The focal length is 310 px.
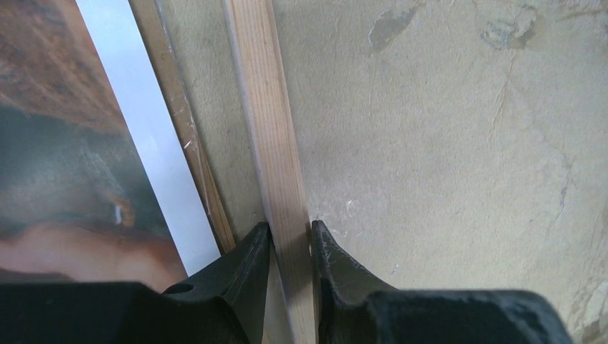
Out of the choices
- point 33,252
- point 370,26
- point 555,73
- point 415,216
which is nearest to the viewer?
point 33,252

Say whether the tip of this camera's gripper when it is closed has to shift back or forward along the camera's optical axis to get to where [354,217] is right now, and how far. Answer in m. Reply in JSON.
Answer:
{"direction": "forward", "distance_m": 0.020}

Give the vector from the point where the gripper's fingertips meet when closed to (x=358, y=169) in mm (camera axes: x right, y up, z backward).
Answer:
(34, 28, -16)

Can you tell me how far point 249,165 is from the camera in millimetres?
143

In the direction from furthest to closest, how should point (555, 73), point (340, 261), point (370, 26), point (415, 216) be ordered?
1. point (555, 73)
2. point (415, 216)
3. point (370, 26)
4. point (340, 261)

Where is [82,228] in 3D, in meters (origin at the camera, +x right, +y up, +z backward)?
(-0.089, -0.021, -0.120)

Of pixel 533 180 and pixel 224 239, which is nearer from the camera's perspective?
pixel 224 239

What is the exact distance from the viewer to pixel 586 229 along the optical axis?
0.25 m

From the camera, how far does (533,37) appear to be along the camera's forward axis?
0.19 meters

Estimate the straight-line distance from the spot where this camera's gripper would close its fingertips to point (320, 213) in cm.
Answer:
2.0

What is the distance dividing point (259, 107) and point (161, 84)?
40 millimetres

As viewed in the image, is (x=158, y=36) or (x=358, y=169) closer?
(x=158, y=36)

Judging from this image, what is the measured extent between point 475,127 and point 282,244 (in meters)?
0.14

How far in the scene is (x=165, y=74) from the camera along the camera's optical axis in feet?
0.41

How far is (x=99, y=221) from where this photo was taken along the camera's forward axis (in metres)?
0.12

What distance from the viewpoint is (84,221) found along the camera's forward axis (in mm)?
119

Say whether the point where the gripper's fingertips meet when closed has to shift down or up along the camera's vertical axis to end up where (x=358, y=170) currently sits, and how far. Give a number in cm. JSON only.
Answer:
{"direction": "up", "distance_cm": 2.8}

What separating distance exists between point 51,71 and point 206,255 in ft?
0.30

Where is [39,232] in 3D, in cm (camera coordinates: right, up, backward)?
(-10.2, -2.2, -11.5)

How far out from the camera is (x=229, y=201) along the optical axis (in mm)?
143

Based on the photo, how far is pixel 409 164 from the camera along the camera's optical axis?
17.5cm

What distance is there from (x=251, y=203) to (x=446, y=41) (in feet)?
0.45

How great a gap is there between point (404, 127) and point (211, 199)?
108mm

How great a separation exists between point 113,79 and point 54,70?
19 millimetres

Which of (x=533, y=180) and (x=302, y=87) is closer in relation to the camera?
(x=302, y=87)

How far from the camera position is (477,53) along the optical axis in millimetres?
179

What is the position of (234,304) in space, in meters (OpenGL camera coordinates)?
(-0.018, -0.031, -0.073)
